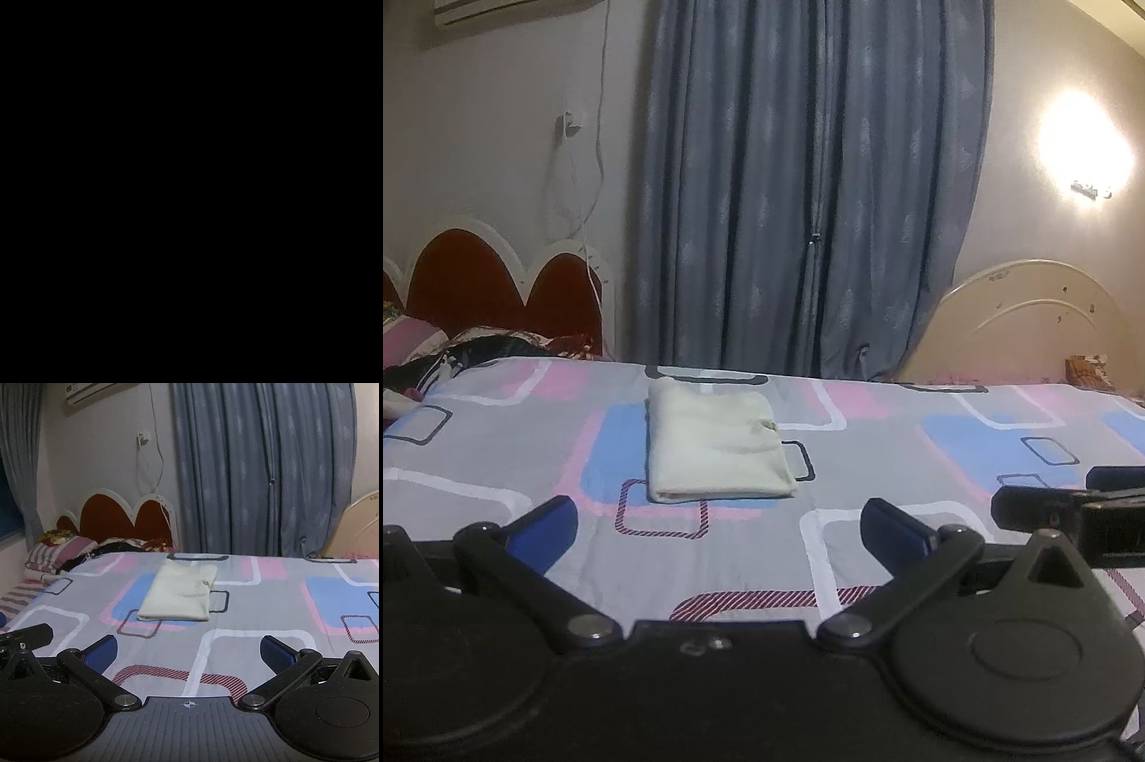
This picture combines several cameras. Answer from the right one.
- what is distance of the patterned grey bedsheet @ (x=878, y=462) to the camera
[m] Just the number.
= 0.68
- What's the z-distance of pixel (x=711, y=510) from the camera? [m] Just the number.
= 0.53
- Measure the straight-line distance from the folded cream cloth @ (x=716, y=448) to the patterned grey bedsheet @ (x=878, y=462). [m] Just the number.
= 0.26
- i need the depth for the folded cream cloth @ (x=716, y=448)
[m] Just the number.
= 0.63
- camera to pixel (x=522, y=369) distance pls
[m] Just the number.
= 0.80
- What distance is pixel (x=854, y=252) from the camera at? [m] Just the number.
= 1.62
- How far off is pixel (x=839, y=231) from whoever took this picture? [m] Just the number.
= 1.60
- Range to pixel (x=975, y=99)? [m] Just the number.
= 1.43
